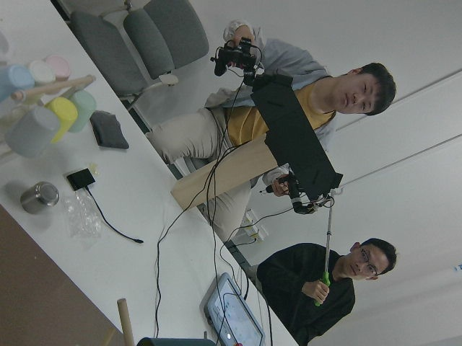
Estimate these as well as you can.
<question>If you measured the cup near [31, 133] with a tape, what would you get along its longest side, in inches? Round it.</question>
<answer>approximately 4 in</answer>
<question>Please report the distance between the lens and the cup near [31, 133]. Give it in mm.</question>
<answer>approximately 626 mm</answer>
